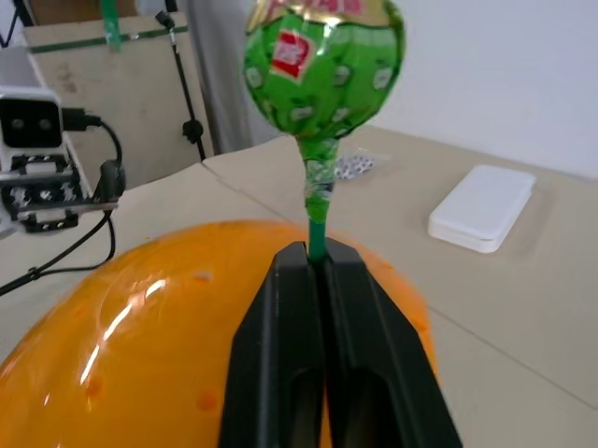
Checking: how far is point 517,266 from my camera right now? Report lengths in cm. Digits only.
37.2

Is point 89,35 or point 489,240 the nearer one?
point 489,240

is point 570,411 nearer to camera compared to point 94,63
yes

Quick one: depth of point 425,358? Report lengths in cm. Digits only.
6.2

